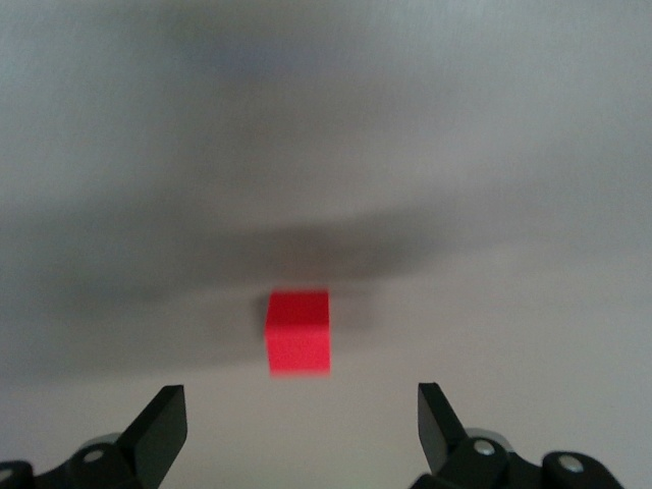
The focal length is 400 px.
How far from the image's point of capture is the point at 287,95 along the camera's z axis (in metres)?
0.179

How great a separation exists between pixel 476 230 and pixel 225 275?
145 millimetres

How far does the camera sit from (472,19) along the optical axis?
163mm

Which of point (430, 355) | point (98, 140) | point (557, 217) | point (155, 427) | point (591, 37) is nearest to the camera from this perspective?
point (155, 427)

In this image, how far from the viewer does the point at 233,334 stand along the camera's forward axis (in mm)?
257

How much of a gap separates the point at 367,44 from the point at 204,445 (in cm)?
31.9

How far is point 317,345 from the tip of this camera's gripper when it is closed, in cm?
5.7

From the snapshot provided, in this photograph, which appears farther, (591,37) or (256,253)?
(256,253)

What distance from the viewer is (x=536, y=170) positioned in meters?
0.198

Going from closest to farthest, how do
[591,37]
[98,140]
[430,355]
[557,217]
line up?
1. [591,37]
2. [98,140]
3. [557,217]
4. [430,355]

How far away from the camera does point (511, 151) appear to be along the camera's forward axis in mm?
193

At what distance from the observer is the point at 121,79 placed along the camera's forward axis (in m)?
0.175

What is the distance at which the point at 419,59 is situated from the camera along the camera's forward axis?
171 millimetres

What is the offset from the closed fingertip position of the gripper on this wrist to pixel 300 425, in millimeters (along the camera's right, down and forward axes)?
(-12, 81, 145)

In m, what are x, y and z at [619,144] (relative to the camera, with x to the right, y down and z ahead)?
(0.143, -0.050, 0.191)

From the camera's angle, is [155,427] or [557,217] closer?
[155,427]

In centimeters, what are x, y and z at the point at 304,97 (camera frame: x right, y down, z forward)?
(-1.1, -6.8, 18.0)

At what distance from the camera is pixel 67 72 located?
17.4cm

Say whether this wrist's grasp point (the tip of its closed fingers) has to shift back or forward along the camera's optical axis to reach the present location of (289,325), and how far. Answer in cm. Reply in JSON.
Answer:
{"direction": "forward", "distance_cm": 5.6}

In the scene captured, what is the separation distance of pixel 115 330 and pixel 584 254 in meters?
0.292

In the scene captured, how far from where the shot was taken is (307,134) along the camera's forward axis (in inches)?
7.44

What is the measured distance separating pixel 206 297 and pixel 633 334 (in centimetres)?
27.8

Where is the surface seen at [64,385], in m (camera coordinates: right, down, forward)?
(-0.192, 0.102, 0.284)

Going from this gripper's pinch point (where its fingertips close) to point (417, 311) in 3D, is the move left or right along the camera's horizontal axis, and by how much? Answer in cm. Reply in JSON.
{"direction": "right", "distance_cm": 6.6}

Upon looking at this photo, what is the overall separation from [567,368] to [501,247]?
12.3 cm

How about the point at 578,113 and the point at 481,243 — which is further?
the point at 481,243

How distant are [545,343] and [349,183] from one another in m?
0.177
